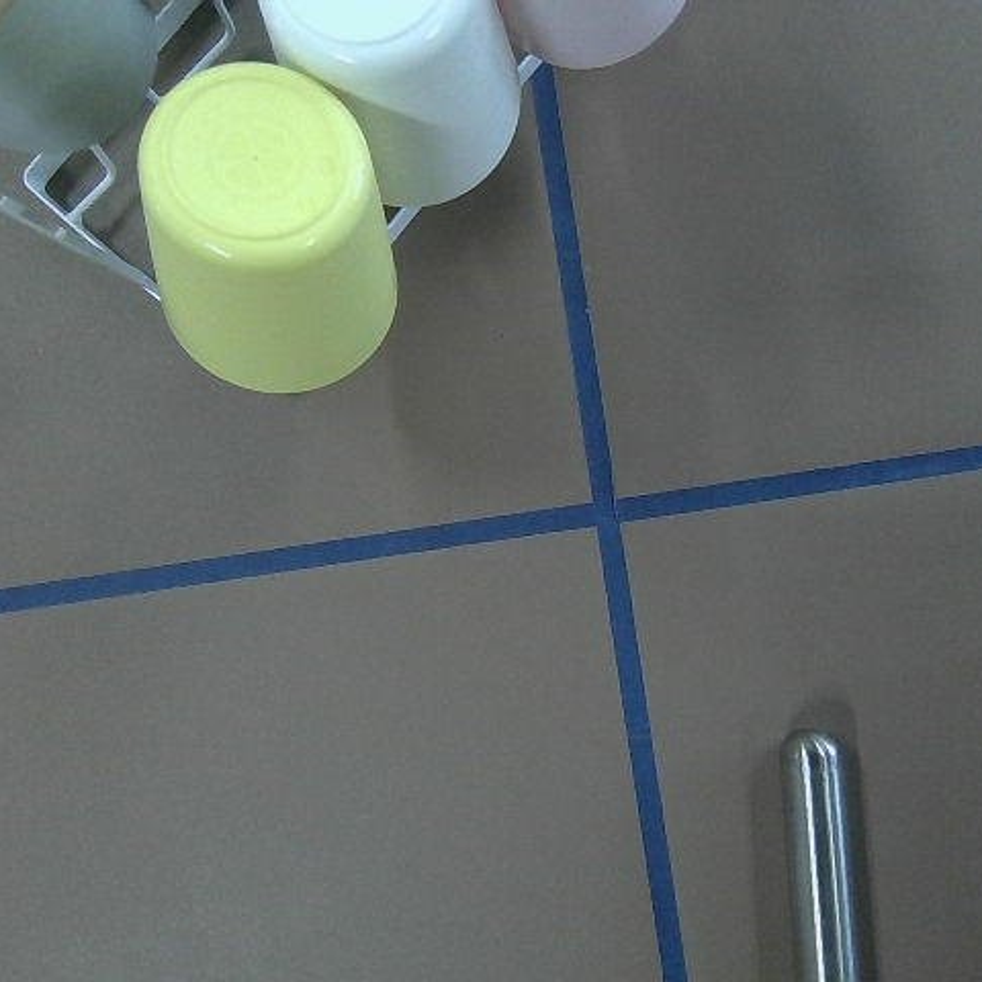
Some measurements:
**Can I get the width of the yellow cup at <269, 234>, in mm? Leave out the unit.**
61

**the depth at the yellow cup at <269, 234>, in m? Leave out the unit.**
0.238

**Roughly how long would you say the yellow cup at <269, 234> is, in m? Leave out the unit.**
0.096

